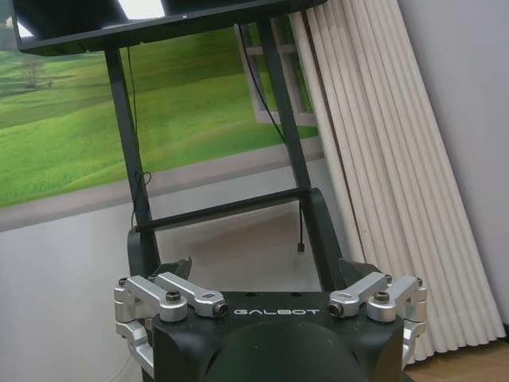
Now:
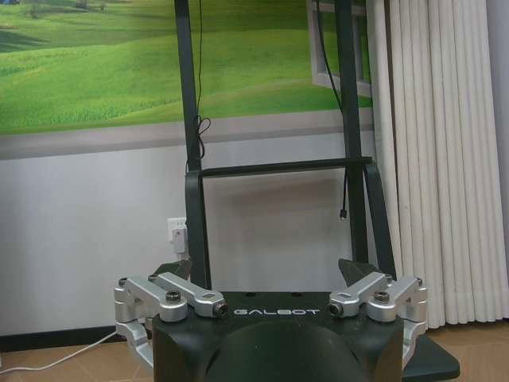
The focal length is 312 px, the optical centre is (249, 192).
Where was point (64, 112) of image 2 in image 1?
[20, 186]
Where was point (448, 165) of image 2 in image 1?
[400, 180]
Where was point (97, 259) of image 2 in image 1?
[62, 329]
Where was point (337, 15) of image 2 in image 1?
[265, 55]
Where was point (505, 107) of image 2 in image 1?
[445, 115]
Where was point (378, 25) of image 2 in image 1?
[305, 59]
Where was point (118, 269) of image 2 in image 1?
[85, 336]
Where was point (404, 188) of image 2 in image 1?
[360, 210]
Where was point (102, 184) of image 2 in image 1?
[61, 250]
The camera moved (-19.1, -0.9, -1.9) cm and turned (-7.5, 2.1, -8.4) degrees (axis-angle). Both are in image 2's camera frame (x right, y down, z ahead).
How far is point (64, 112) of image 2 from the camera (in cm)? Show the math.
Match in image 1: (20, 186)
Lens distortion: small
Without the rotation = (20, 186) rotated by (7.5, -2.1, 8.4) degrees = (4, 108)
Shift in x = 4 − 64 = -60 px
Pixels from centre = 4 − 249 = -245 px
Depth = (focal length × move right − pixels from centre × move ahead) / shift = (312 × (-19.1) − (-245) × (-1.9)) / (-60) = (-5959.2 − 465.5) / (-60) = -6424.7 / (-60) = 107.1 cm
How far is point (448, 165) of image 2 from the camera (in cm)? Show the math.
Match in image 1: (400, 180)
Lens distortion: small
Without the rotation = (400, 180) rotated by (7.5, -2.1, 8.4) degrees = (391, 161)
Shift in x = 391 − 448 = -57 px
Pixels from centre = 391 − 249 = 142 px
Depth = (focal length × move right − pixels from centre × move ahead) / shift = (312 × (-19.1) − 142 × (-1.9)) / (-57) = (-5959.2 − (-269.8)) / (-57) = -5689.4 / (-57) = 99.8 cm
